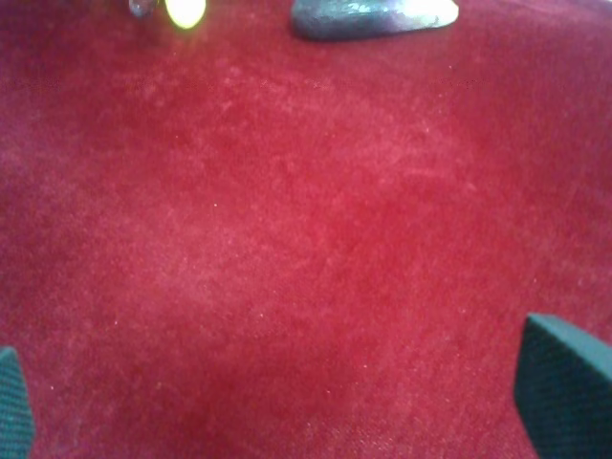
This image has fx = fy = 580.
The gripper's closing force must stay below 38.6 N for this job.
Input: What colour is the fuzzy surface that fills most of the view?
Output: The fuzzy surface is red.
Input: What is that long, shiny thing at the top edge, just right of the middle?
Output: It looks like a toy eggplant.
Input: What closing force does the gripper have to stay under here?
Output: The gripper has to stay under 38.6 N.
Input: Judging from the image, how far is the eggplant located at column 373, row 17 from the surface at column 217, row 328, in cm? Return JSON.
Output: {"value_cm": 32.2}
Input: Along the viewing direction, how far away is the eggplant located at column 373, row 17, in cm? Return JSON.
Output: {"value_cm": 54.0}
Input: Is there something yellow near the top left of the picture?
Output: Yes, there is.
